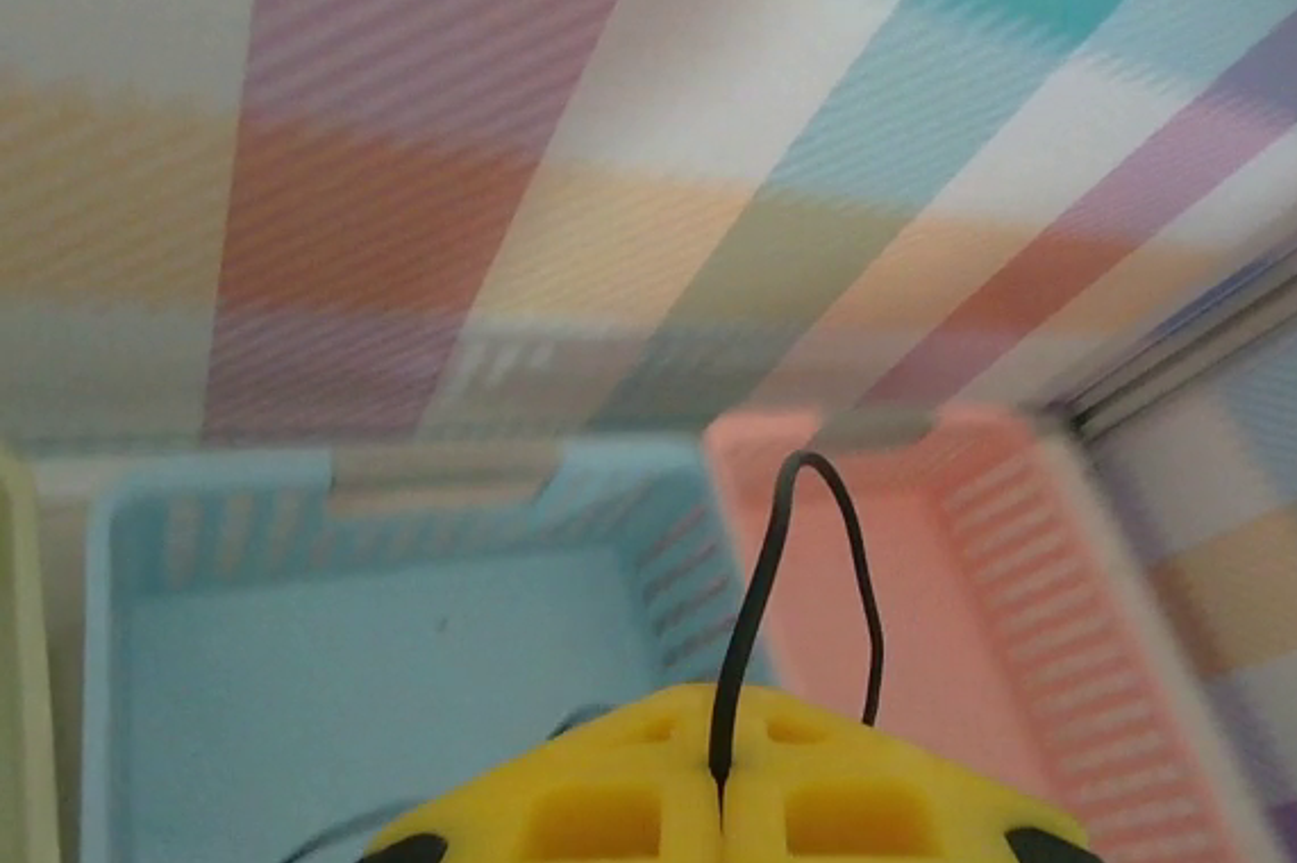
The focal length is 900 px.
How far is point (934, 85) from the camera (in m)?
0.316
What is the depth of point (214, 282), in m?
0.290
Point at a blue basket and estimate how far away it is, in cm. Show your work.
Position in the image: (310, 657)
Opposite edges: (87, 701), (702, 678)
Span in pixels = √((702 − 87)² + (701 − 678)²) = 615 px
True span ≈ 21.1 cm
Distance from the camera = focal length × true span / span in pixels = 900 × 21.1 / 615 = 30.9 cm
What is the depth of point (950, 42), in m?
0.298
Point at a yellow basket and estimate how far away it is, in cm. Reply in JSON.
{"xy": [42, 861], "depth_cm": 20.3}
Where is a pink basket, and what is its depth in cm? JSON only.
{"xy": [1023, 677], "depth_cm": 47.6}
